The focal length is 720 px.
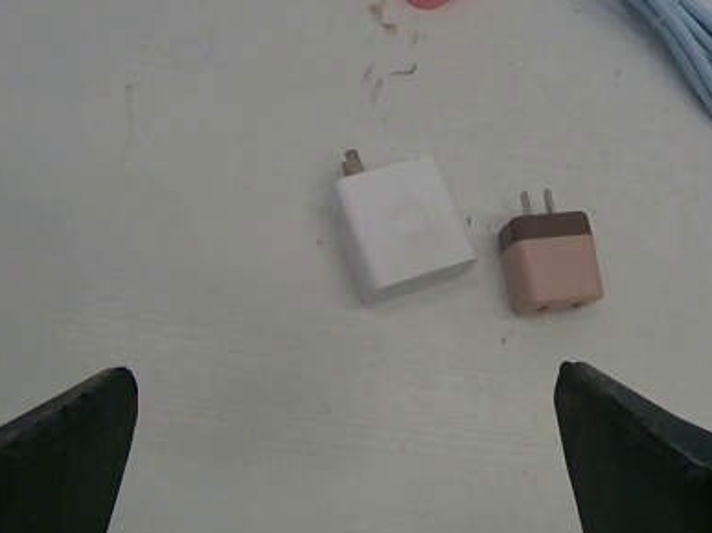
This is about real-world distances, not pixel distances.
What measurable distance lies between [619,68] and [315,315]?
230 mm

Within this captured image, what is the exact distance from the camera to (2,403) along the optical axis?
12.18 inches

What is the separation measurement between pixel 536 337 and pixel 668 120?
6.19 inches

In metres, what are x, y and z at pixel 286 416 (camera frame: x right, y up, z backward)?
(-0.031, -0.067, -0.323)

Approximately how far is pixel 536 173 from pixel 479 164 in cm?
3.1

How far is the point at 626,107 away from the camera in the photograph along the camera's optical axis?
399mm

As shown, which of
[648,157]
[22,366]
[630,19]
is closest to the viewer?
[22,366]

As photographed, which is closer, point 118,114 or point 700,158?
point 118,114

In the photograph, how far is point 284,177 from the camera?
14.08 inches

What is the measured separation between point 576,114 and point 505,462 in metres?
0.194

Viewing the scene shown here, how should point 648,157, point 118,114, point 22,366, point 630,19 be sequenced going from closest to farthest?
1. point 22,366
2. point 118,114
3. point 648,157
4. point 630,19

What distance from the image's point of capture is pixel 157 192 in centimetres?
34.6

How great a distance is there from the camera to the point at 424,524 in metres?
0.317

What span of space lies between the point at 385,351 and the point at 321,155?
0.344ft

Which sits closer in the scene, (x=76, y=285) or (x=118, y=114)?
(x=76, y=285)

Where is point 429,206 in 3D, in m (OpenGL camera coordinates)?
(0.034, 0.028, -0.330)

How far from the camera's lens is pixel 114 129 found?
0.353 m

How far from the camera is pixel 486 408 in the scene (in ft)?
1.103

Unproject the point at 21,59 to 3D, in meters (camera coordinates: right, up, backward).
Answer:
(-0.165, 0.102, -0.358)

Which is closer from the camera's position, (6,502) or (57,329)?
(6,502)

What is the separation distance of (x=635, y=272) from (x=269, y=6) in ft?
0.791

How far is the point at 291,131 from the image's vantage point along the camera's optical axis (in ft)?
1.200

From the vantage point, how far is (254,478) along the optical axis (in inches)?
12.33
